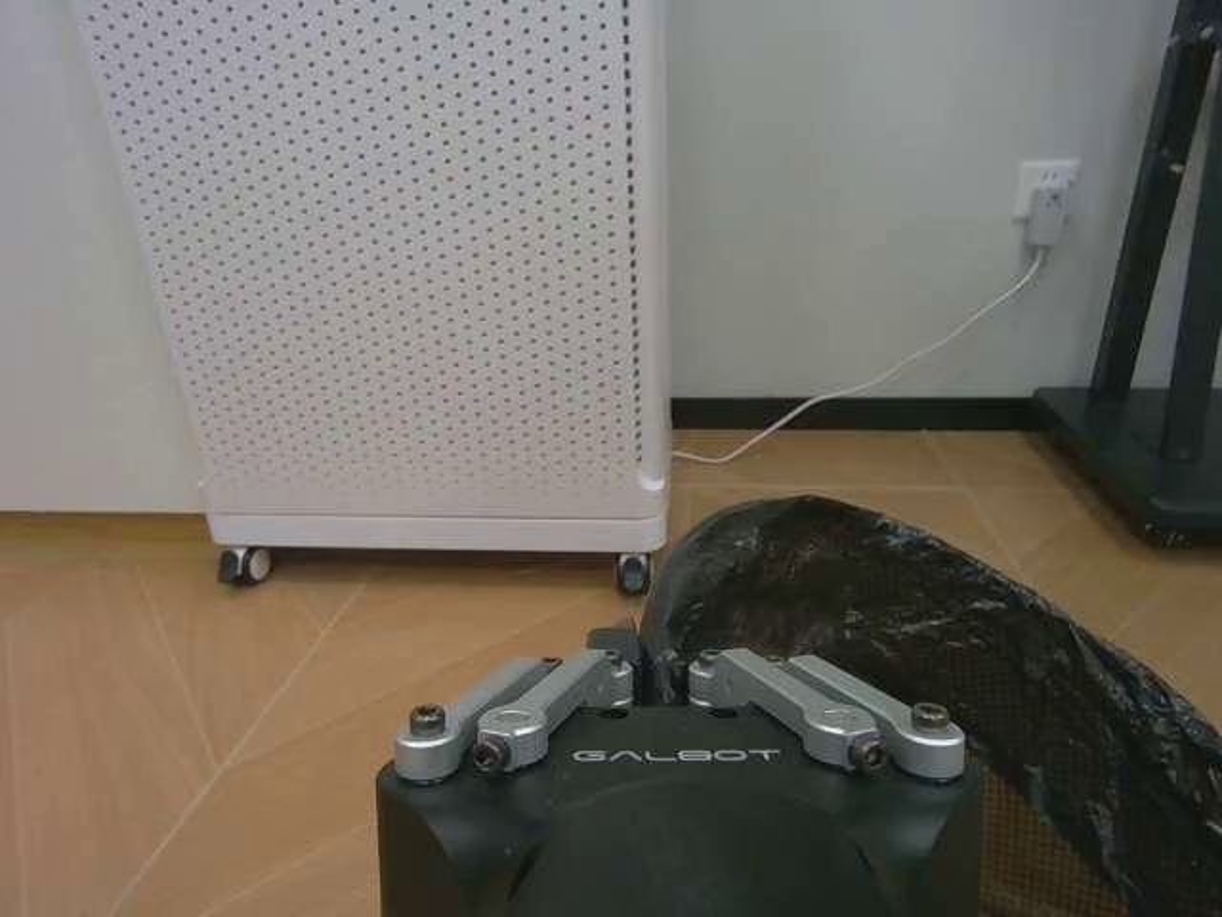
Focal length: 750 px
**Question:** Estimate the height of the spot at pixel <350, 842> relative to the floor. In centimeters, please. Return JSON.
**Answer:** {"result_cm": 0.0}

